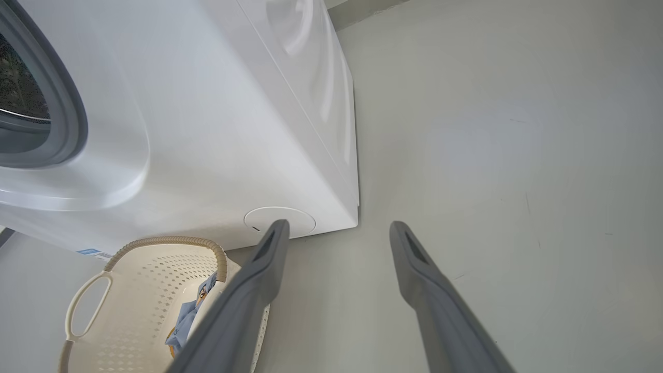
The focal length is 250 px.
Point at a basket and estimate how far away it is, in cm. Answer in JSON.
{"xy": [140, 270], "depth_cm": 44.7}
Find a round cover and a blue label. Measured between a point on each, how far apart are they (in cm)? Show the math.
Round cover: at (300, 220), depth ≈ 38.3 cm
Blue label: at (93, 253), depth ≈ 49.3 cm
Difference across the image ≈ 44.4 cm
Depth difference = 49.3 - 38.3 = 11.0 cm
Total distance = √(difference across the image² + depth difference²) = √(44.4² + 11.0²) = 45.7 cm
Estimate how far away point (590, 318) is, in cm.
25.2
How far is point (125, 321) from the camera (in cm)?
42.5
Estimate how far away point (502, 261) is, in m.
0.314
